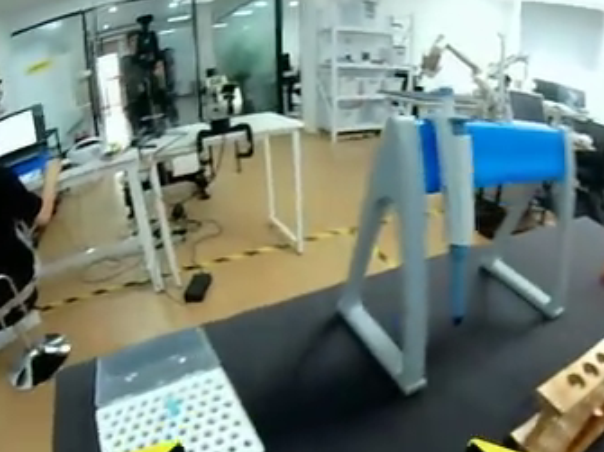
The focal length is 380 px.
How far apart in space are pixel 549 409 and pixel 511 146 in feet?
0.906

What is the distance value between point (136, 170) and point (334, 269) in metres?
1.122

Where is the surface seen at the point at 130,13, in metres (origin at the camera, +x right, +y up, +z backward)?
(-2.432, 3.196, -4.520)

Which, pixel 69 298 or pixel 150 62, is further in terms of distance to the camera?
pixel 150 62

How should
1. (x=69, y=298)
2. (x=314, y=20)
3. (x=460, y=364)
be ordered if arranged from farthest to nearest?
(x=314, y=20)
(x=69, y=298)
(x=460, y=364)

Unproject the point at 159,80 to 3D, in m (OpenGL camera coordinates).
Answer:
(-1.105, 1.192, -2.726)

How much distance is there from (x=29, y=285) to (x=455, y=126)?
5.110ft

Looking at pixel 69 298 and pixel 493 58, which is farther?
pixel 493 58

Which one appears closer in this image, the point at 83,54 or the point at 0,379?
the point at 0,379

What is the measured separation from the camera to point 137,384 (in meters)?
0.371

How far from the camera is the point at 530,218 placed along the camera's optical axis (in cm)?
251.8

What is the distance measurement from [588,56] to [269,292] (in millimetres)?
5658

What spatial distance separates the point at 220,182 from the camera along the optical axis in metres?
3.382

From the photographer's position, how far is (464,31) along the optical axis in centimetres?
500.6

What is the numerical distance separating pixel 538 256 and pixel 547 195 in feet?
4.726

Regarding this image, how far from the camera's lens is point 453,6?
4.778m

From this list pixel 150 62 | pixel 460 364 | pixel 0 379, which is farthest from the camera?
pixel 150 62

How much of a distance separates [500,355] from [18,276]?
155.5 cm

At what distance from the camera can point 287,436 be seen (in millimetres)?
329

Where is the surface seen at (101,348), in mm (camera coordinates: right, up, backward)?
(-925, -513, -1515)

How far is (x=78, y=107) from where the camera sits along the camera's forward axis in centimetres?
469.5

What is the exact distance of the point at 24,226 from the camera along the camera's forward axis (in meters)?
1.274

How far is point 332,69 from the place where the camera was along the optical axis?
14.178 ft
